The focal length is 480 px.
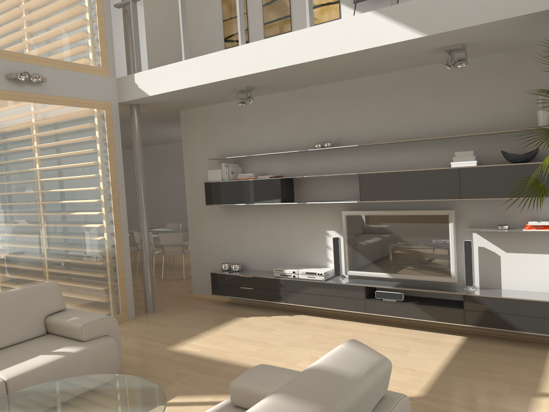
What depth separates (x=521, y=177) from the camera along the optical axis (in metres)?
4.15

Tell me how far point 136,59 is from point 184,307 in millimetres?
3229

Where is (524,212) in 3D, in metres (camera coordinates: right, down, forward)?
(2.33, 0.06, 4.43)

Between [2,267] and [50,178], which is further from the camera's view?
[50,178]

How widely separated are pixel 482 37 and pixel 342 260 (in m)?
2.77

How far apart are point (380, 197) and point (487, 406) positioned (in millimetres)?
2213

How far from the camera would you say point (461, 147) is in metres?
4.70

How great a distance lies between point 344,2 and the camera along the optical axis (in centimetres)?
526

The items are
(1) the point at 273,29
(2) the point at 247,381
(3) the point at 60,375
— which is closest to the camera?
(2) the point at 247,381

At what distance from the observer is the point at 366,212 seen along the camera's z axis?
205 inches

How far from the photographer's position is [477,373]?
3.82 meters

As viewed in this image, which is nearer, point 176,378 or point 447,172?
point 176,378

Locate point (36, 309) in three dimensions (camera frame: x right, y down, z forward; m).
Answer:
(-2.05, 0.89, 4.09)

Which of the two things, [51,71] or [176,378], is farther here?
[51,71]

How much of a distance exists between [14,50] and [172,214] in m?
7.87

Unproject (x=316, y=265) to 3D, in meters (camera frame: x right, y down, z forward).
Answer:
(0.50, 0.72, 5.75)

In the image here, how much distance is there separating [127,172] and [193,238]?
729 cm

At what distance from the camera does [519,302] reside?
4243mm

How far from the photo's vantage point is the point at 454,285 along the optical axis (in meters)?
4.84

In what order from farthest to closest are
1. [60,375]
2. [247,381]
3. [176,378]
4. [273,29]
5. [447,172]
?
[273,29] → [447,172] → [176,378] → [60,375] → [247,381]

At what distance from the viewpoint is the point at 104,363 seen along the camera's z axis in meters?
3.85

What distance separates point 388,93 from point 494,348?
8.91 ft

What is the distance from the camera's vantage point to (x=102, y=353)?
384 centimetres
